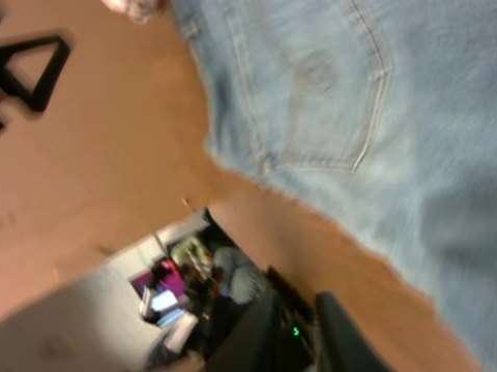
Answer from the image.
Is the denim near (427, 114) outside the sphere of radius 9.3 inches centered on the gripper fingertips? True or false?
False

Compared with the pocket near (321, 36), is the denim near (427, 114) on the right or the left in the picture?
right

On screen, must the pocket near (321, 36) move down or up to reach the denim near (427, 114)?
down

